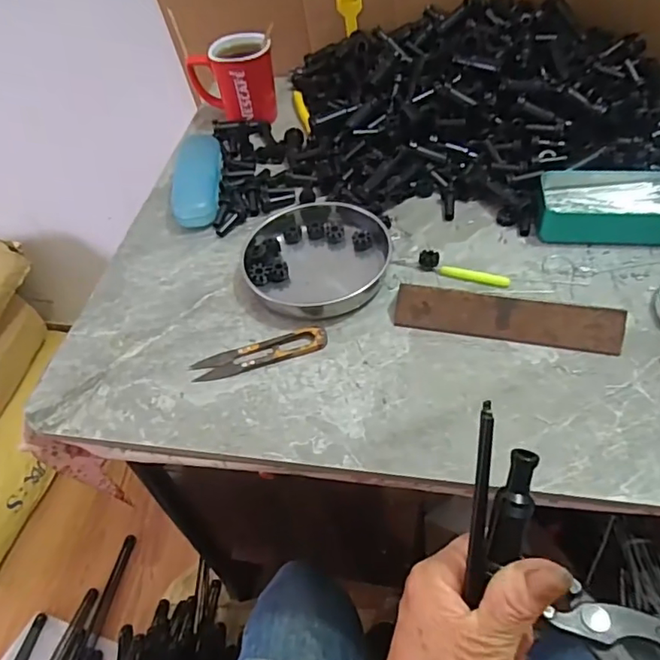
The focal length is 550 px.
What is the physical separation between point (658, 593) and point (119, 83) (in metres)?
1.923

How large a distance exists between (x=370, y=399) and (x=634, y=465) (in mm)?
195

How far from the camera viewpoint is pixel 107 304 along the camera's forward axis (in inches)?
21.37

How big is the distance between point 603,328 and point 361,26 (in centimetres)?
57.8

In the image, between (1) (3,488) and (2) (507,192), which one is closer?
(2) (507,192)

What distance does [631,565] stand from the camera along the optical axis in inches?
41.41

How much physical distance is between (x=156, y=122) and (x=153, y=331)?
1.529 meters

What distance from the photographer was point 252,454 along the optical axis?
415 mm

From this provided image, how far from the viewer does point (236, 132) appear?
27.83 inches

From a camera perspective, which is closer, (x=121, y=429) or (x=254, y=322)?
(x=121, y=429)

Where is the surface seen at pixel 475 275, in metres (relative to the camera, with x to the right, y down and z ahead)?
(0.137, -0.051, 0.521)

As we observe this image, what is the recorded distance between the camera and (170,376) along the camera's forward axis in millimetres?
473

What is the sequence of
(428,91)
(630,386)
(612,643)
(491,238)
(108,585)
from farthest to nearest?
(108,585) > (428,91) > (491,238) > (630,386) > (612,643)

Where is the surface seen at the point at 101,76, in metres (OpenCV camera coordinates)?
(-0.706, -0.782, 1.694)

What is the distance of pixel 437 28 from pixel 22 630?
4.379 feet

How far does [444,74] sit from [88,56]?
4.630 feet

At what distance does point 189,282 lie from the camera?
550mm

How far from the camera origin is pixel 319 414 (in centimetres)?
43.5

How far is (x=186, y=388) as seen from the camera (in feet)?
1.516

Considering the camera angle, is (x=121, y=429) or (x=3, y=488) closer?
(x=121, y=429)

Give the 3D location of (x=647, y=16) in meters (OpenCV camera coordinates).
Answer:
(0.403, -0.398, 0.720)

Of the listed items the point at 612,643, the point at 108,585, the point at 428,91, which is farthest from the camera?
the point at 108,585

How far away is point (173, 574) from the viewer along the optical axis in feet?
3.786
